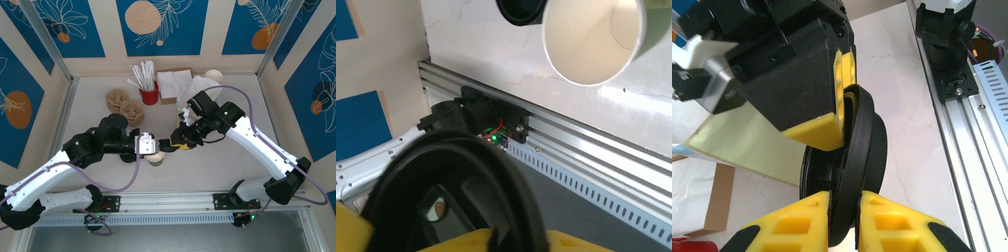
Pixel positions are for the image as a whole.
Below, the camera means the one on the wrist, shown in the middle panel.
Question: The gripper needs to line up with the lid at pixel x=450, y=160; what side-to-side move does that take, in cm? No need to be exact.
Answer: 3 to the left

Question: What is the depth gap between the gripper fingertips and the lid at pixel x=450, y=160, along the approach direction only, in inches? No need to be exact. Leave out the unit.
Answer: 1

